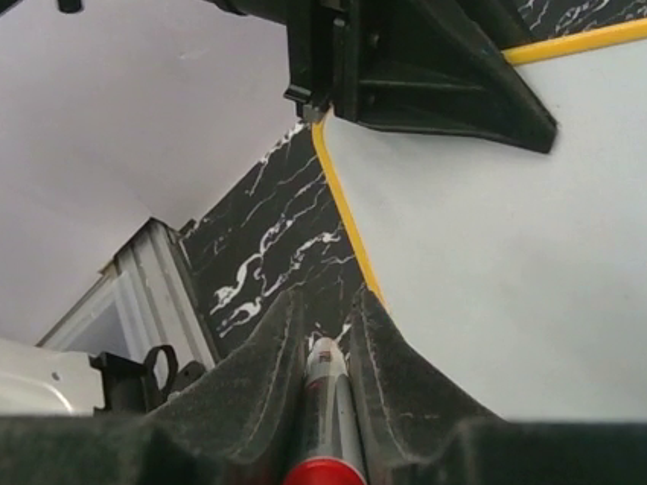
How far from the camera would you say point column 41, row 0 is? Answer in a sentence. The range from the camera to point column 41, row 0 is 0.599 m.
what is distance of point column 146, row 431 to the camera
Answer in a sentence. The distance from the camera to point column 146, row 431 is 0.037 m.
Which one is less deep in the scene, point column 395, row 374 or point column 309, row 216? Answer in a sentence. Between point column 395, row 374 and point column 309, row 216, the one that comes first in depth is point column 395, row 374.
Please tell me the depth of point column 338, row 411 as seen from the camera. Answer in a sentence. As far as I can tell, point column 338, row 411 is 0.103 m from the camera.
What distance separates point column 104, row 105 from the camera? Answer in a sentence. The image puts point column 104, row 105 at a depth of 0.683 m.
